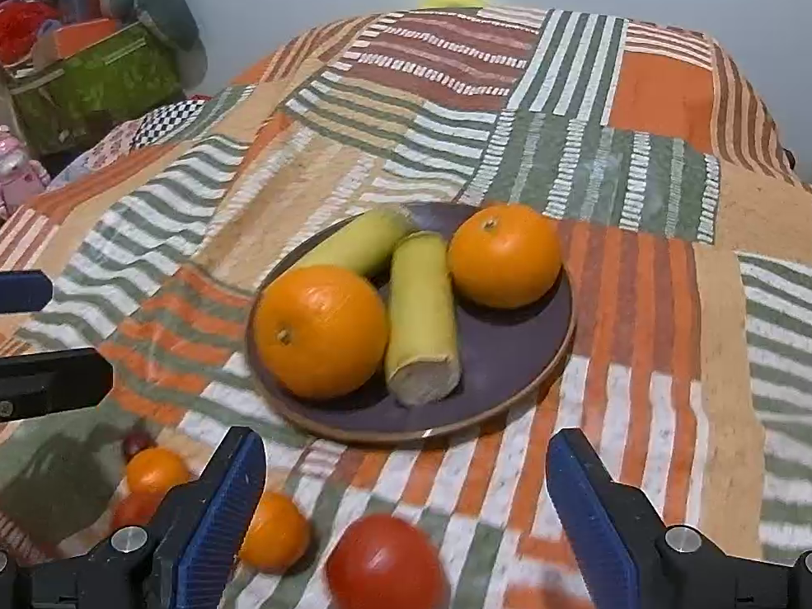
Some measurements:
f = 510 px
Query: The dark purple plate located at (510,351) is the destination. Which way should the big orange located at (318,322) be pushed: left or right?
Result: right
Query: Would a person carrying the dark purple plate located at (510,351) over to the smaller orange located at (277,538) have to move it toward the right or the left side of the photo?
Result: left
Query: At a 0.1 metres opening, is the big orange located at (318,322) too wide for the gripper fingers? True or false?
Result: false
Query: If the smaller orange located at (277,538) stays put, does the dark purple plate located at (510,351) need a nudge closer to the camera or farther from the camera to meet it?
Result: closer
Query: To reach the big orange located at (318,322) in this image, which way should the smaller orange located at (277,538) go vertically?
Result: up
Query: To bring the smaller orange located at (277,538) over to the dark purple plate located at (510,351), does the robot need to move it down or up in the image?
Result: up
